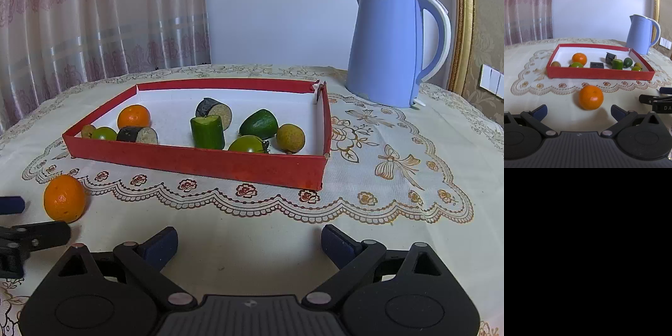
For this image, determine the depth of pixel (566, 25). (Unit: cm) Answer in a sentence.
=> That's 101.5cm.
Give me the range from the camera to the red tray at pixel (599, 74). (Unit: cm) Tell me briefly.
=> 22.6cm from the camera.
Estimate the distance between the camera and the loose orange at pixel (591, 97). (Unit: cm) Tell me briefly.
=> Looks like 14.8cm.
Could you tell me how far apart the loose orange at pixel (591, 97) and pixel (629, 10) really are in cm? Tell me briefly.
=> Around 111.0cm.
